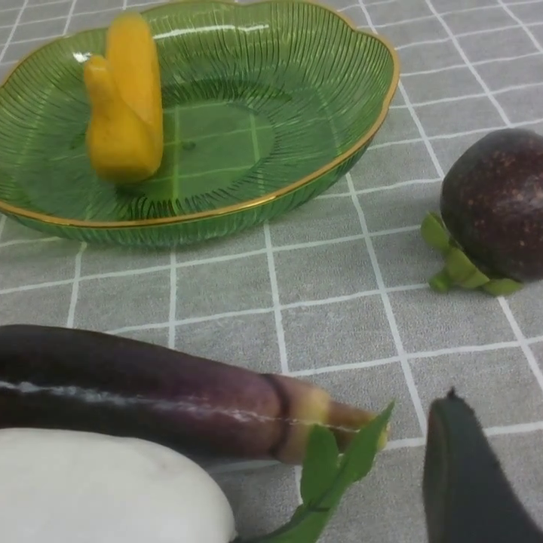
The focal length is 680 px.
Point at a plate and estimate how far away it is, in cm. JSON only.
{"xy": [278, 78], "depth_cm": 45.1}
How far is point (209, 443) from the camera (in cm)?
23.2
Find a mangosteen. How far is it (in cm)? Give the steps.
Pixel: (516, 227)
Opposite edges: (473, 144), (531, 280)
Apparent size = √((531 - 473)² + (280 - 144)²) = 148 px
True size ≈ 6.0 cm
Depth = focal length · true size / apparent size = 680 · 6.0 / 148 = 27.6 cm
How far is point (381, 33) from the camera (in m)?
0.492
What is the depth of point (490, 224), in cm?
26.6
